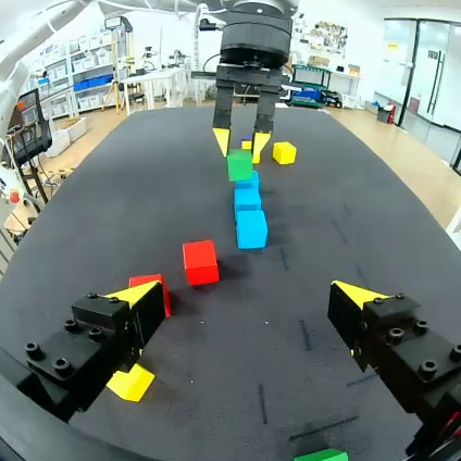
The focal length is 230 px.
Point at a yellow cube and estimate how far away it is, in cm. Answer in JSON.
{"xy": [285, 151], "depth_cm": 39.7}
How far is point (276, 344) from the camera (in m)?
0.168
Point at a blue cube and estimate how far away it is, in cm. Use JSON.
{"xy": [251, 223], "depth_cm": 24.1}
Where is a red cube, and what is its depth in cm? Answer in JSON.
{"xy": [198, 254], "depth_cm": 20.3}
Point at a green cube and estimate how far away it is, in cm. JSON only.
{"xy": [239, 160], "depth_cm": 27.0}
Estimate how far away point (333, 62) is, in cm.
372.8
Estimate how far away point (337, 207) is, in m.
0.322
